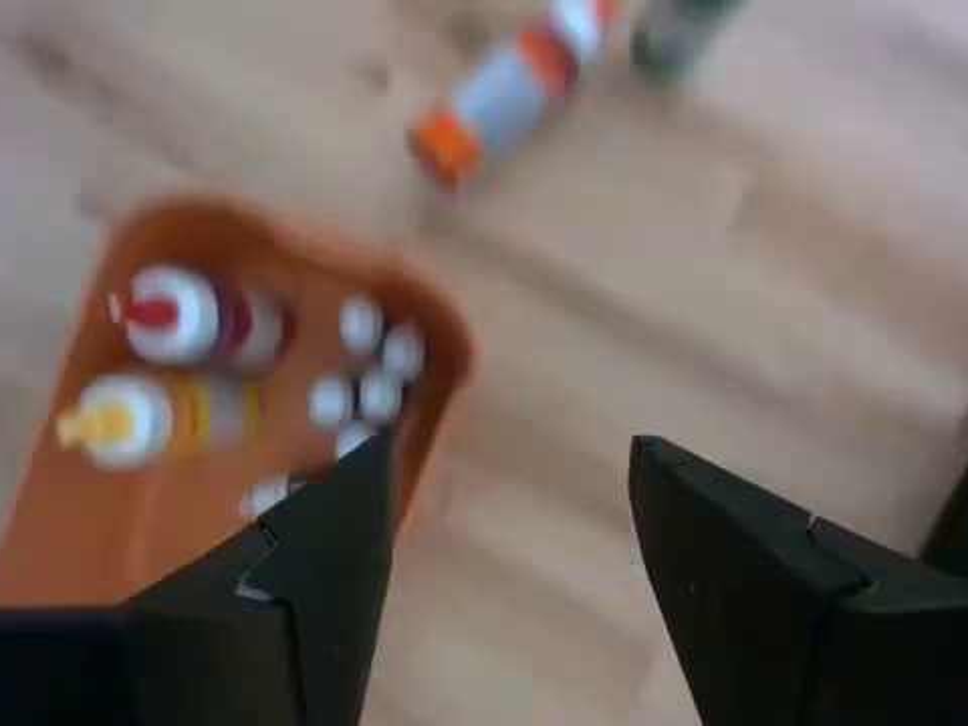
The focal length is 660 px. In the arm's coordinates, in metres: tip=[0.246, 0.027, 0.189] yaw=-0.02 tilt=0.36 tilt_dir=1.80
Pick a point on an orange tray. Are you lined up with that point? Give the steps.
Orange tray: at (111, 527)
Where the gripper would land: (528, 394)
Gap right in the picture ≈ -0.190 m
Gap up in the picture ≈ -0.061 m
Picture right, in the arm's axes = (cos(yaw), sin(yaw)) = (cos(-0.02), sin(-0.02)) = (1.000, -0.020)
Picture up, in the arm's axes = (-sin(yaw), cos(yaw)) = (0.020, 1.000)
Move = gap right · picture right + gap up · picture up = -0.190 · (1.000, -0.020) + (-0.061) · (0.020, 1.000) = (-0.191, -0.057) m
Target = tip + move = (0.246, 0.027) + (-0.191, -0.057) = (0.055, -0.030) m
Length of the move = √((-0.191)² + (-0.057)²) = 0.199 m
Lined up (within 0.02 m)? 0.199 ≥ 0.02, so no
